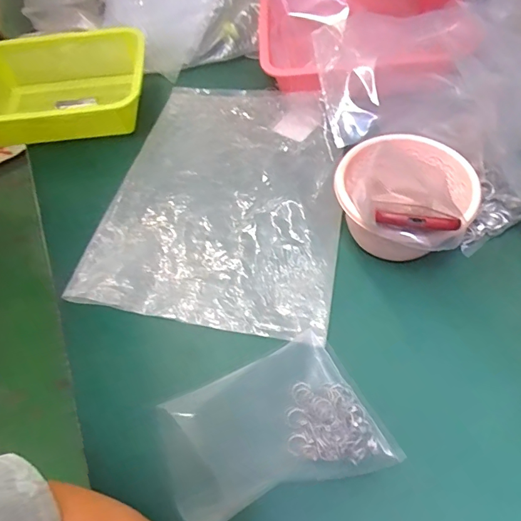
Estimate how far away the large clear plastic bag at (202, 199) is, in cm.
58.1
